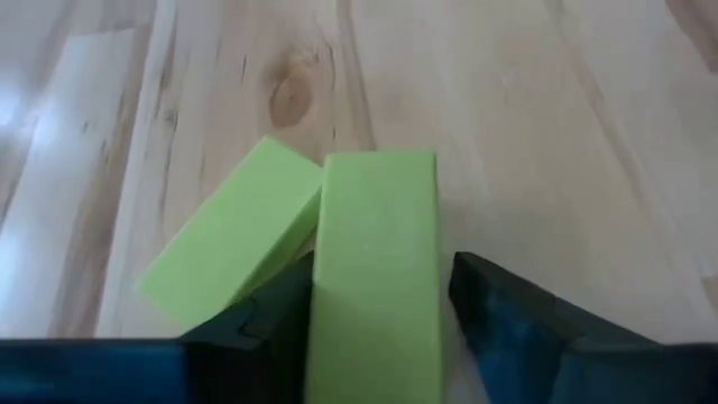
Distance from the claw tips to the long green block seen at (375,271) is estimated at 3.1 cm.
